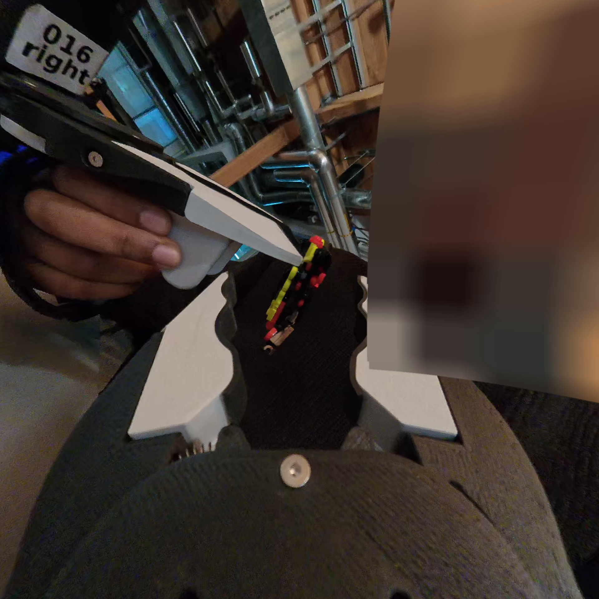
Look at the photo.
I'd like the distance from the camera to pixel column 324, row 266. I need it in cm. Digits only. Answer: 14.5
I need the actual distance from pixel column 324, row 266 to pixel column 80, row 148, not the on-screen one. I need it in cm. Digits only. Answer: 11.9
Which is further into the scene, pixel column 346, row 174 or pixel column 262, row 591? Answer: pixel column 346, row 174
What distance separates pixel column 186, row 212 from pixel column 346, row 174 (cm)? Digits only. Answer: 351.4
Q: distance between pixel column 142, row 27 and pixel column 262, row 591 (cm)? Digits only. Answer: 580.2
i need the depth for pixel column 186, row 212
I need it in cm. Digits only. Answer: 11.8
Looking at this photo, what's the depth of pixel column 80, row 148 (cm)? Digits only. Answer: 10.1
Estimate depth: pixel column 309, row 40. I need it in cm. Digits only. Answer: 260.1
